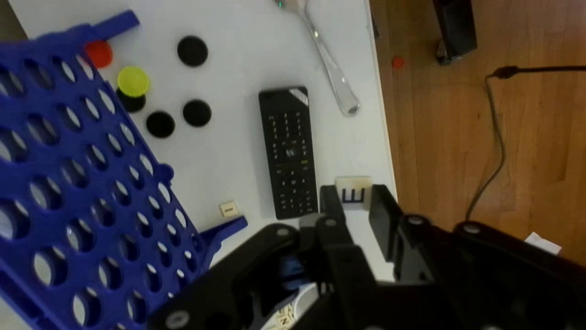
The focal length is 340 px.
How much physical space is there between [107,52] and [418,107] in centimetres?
88.6

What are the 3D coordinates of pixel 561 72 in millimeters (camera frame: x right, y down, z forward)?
(802, -288, 1016)

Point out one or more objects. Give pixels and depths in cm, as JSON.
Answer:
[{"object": "spoon", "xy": [334, 78], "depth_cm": 37.9}, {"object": "small tile", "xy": [229, 209], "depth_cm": 44.2}, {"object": "yellow disc", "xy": [133, 81], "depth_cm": 37.2}, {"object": "floor", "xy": [434, 160], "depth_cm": 109.8}, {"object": "red disc", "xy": [99, 54], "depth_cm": 35.5}, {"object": "remote", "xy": [288, 153], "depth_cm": 39.0}]

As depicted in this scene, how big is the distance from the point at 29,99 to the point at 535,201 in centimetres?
139.9

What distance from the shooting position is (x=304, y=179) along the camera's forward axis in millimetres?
406

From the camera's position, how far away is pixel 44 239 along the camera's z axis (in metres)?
0.21

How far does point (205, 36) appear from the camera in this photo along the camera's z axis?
1.189 ft

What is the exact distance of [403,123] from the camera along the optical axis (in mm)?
1044

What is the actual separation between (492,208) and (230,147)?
1098 mm

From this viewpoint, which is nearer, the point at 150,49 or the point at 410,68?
the point at 150,49

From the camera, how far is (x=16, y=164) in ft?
0.69

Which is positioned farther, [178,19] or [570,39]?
[570,39]

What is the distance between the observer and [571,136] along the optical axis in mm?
1091

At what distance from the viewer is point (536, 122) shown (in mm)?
1066

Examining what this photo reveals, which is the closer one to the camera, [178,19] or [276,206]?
[178,19]

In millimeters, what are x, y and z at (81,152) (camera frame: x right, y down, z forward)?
(-169, -12, 264)

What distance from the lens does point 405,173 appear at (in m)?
1.11
